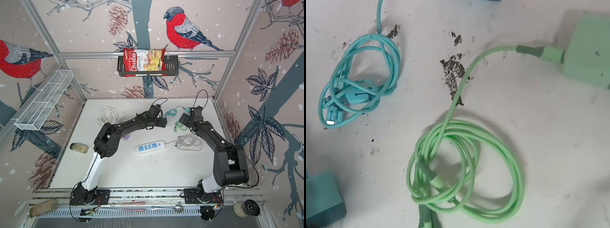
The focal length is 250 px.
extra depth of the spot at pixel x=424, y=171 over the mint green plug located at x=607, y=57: 5 cm
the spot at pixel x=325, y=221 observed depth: 24 cm
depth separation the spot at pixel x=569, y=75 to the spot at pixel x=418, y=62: 6 cm
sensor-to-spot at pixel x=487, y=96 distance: 22 cm
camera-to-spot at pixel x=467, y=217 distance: 21 cm
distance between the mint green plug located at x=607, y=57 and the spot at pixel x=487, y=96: 9 cm
